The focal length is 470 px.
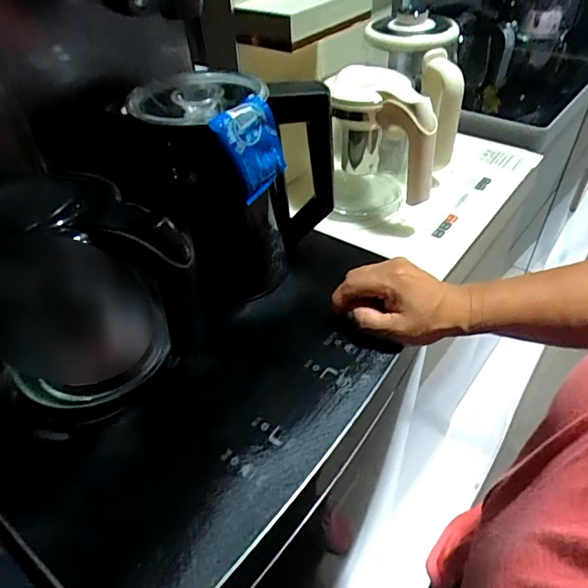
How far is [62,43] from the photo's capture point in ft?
1.53

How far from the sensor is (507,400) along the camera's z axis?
132.0cm

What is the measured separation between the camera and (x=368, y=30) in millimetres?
675

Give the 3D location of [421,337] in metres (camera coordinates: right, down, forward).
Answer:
(0.110, 0.038, 0.406)

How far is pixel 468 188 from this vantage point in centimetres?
68.4

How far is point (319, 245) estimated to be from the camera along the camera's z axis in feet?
1.73

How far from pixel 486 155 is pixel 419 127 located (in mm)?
308

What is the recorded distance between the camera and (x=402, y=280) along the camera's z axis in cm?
39.5

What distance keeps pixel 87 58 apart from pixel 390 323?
1.319 ft

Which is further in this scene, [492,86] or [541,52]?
[541,52]

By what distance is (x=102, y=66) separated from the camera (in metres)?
0.48

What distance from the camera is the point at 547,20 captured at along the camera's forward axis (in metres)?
1.20

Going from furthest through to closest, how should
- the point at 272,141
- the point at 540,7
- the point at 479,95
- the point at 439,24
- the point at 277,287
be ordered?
the point at 540,7
the point at 479,95
the point at 439,24
the point at 277,287
the point at 272,141

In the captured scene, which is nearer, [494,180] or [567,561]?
[567,561]

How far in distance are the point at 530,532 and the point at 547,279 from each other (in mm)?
252

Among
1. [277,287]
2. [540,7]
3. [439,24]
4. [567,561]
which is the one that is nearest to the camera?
[567,561]

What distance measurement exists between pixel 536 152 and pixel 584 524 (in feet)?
2.38

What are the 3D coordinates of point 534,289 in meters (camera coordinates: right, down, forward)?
(0.209, -0.004, 0.406)

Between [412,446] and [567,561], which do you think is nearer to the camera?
[567,561]

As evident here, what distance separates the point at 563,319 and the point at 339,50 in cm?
48.6

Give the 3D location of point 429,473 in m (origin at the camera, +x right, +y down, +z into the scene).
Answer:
(0.378, 0.499, 1.306)

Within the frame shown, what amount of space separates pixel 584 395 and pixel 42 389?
39.2cm

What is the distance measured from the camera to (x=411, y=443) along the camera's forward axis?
128.6 centimetres
